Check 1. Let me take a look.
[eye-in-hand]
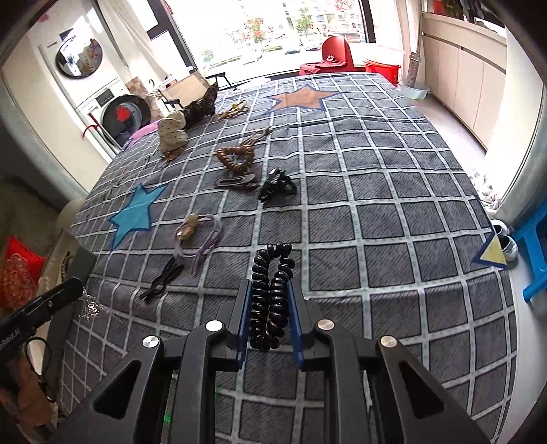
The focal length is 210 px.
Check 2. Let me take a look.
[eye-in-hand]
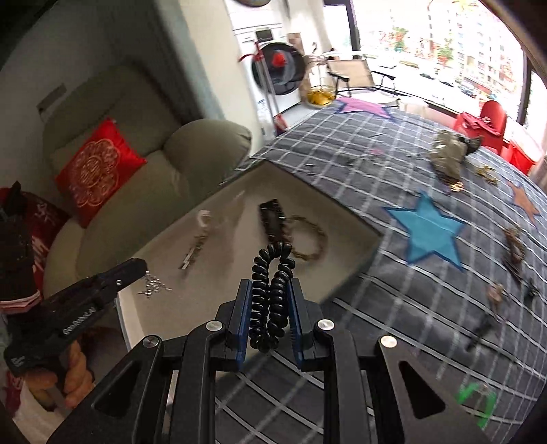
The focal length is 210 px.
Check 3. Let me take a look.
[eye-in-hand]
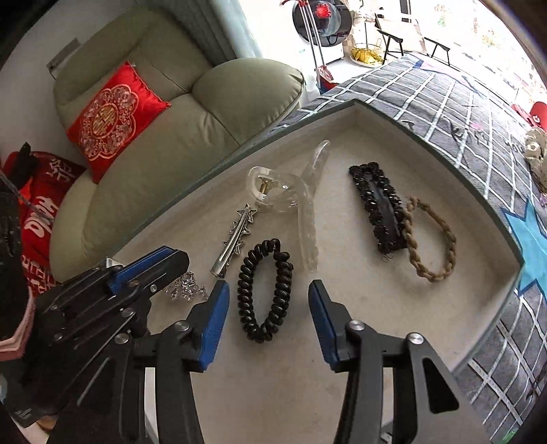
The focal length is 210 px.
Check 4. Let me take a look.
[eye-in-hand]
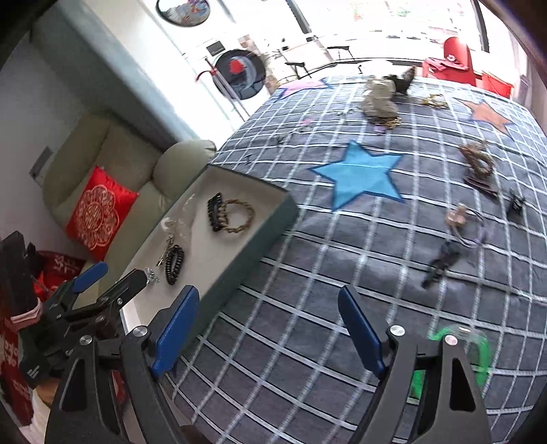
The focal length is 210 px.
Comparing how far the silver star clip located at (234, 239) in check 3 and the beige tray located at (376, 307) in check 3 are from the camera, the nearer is the beige tray.
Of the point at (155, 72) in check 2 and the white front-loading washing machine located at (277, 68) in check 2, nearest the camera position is the point at (155, 72) in check 2.
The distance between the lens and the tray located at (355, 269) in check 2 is 0.175 metres.
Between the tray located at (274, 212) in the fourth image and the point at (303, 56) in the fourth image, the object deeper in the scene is the point at (303, 56) in the fourth image.
